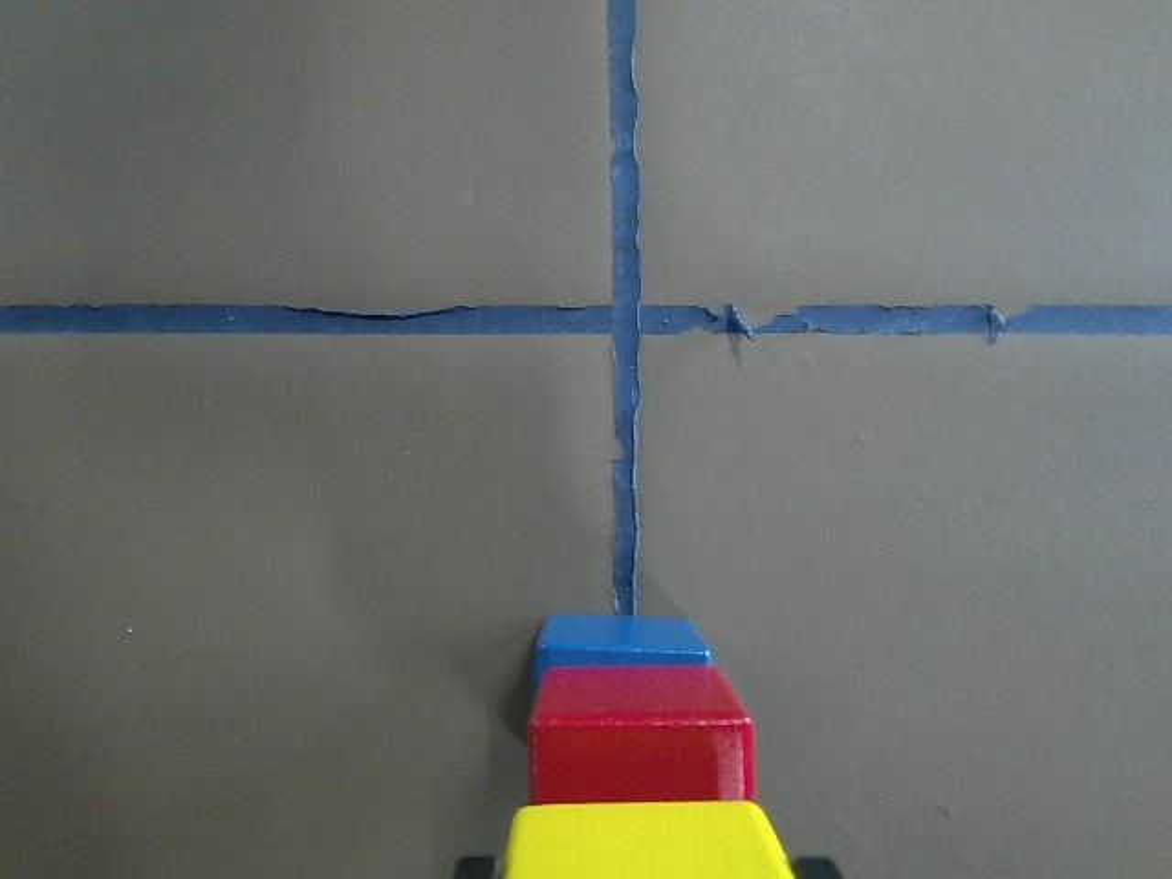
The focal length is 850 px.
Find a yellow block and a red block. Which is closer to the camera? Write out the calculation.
Yellow block: at (643, 843), depth ≈ 15.2 cm
Red block: at (643, 731), depth ≈ 19.5 cm
Depths: 15.2 < 19.5
Answer: yellow block
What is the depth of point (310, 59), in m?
0.294
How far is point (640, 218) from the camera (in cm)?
29.2
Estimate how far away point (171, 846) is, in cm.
28.4
